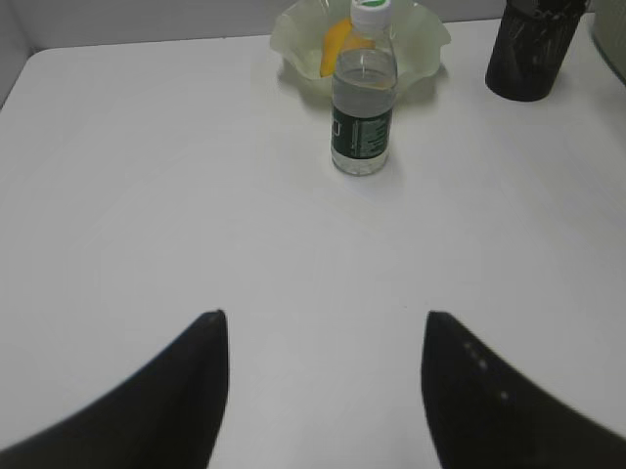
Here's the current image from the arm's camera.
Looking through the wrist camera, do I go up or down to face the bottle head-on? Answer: up
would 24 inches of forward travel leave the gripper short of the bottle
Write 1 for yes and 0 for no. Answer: 0
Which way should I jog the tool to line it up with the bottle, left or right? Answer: right
